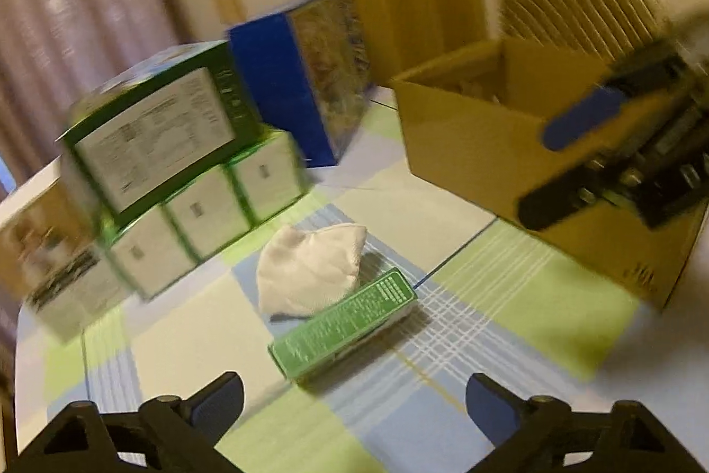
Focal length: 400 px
Q1. Which direction, right or left, would a robot push the white cloth located at (305, 271) to get it to the cardboard box located at (176, 114)?
A1. left

Q2. Is the slim green box located at (382, 302) wider than a width of 20 millimetres? Return a boolean.
A2. True

Q3. The cardboard box located at (176, 114) is the destination. Which way should the slim green box located at (382, 302) be pushed: left or right?
A3. left

Q4. Relative to the photo, should the white cloth located at (305, 271) be pushed down or up so it arrives at the cardboard box located at (176, 114)?
A4. up

